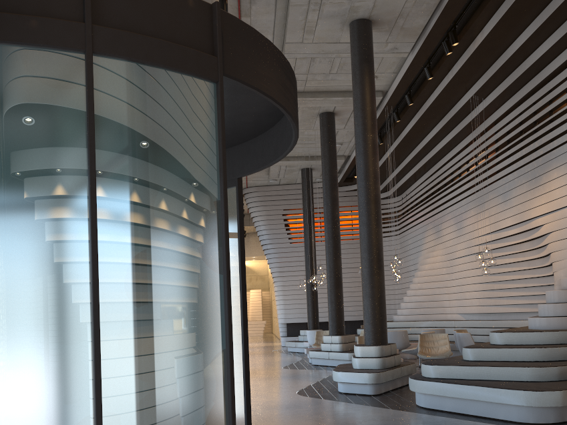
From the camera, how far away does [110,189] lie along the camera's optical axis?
8.20 feet

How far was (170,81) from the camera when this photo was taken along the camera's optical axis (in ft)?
8.98

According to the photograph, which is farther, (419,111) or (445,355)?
(419,111)

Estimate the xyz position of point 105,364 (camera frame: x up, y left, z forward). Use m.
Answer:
(-0.62, 0.72, 2.36)

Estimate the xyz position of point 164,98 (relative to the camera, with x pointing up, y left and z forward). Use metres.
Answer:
(0.50, 0.53, 2.70)

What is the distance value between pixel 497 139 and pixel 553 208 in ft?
10.0

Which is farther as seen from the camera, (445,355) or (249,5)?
(445,355)

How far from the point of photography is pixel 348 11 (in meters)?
9.75

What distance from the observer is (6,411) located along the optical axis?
7.23ft

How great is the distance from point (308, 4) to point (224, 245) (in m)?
7.54

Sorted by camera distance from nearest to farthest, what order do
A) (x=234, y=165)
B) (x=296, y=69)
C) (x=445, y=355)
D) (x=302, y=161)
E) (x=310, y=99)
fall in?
(x=234, y=165), (x=445, y=355), (x=296, y=69), (x=310, y=99), (x=302, y=161)

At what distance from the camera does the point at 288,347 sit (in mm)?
19007

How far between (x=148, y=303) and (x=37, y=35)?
1.16m

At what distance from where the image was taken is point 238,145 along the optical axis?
5.11 meters

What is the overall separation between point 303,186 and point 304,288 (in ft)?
12.1

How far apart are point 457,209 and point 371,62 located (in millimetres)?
6470

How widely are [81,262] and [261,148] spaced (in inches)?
104

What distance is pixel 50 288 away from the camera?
7.64 feet

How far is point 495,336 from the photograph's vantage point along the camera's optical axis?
763 centimetres

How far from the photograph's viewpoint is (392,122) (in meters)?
15.5

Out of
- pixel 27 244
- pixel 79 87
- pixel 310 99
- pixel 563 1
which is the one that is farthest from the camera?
pixel 310 99

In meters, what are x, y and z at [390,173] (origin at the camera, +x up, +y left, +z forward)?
(1.29, -3.54, 19.72)

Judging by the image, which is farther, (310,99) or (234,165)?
(310,99)
